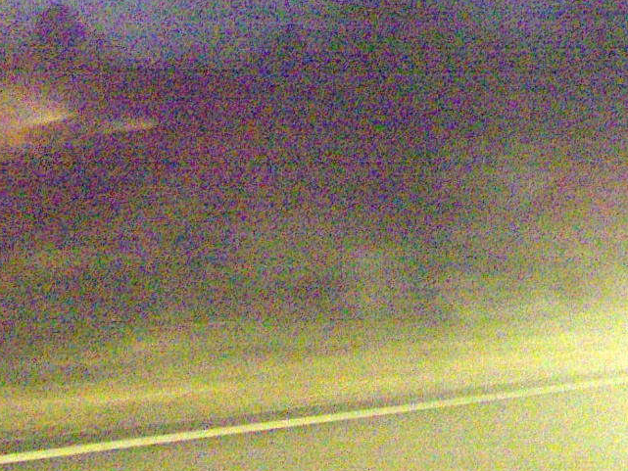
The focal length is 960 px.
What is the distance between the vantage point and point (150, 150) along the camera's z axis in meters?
9.57

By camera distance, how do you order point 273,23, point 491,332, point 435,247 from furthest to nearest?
1. point 435,247
2. point 273,23
3. point 491,332

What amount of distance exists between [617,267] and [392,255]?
2.75 m

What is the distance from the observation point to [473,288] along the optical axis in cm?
944

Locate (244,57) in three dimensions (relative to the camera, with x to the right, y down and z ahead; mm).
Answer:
(-701, -1778, 10113)

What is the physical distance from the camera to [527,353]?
727cm

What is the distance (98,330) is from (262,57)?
130 inches

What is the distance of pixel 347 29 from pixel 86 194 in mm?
3422

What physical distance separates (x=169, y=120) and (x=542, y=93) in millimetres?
4242

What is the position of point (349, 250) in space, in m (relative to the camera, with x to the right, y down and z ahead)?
(0.37, 0.14, 9.74)

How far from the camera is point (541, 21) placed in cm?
1138

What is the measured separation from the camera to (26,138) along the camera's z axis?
361 inches

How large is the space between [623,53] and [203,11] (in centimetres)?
511

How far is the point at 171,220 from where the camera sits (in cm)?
926

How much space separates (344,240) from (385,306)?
1145 mm

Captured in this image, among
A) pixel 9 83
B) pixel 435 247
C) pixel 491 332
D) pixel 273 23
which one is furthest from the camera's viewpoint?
pixel 435 247

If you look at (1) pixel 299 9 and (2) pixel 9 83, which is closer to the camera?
(2) pixel 9 83

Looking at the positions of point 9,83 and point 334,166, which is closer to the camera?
point 9,83

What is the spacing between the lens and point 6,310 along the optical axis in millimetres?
8108

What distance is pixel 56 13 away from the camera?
8877mm

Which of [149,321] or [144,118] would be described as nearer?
[149,321]

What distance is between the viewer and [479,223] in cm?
1054

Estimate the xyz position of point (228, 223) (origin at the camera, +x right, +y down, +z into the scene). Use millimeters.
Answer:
(-821, -122, 9790)
